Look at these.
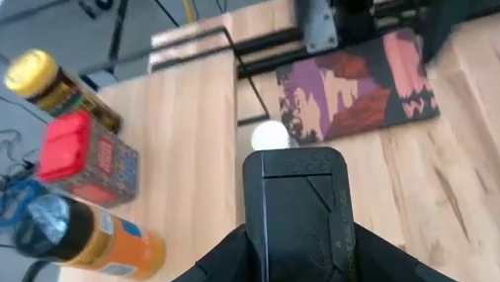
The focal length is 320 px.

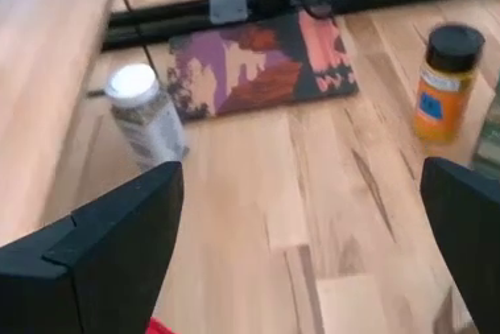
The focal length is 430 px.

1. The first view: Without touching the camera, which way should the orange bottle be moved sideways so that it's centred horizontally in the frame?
Right
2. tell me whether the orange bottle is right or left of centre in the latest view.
Right
